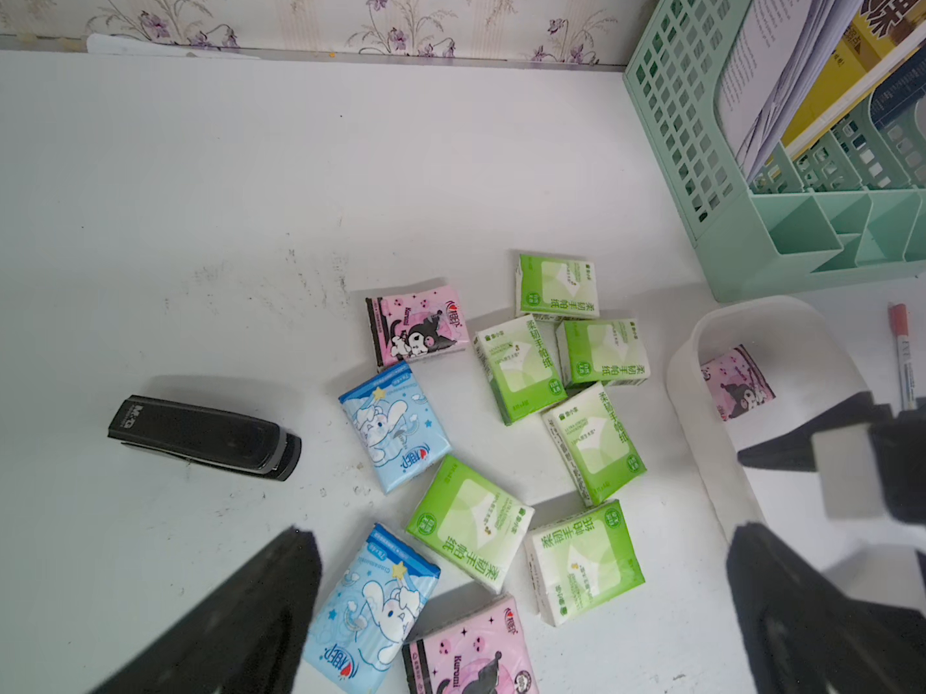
**does the tool need to go right to center on the box seen at (510, 348)
(A) Yes (B) No**
B

**How far does the TCP still need to travel forward to reach the level of the box seen at (510, 348)?
(A) 0.567 m (B) 0.241 m (C) 0.369 m**
B

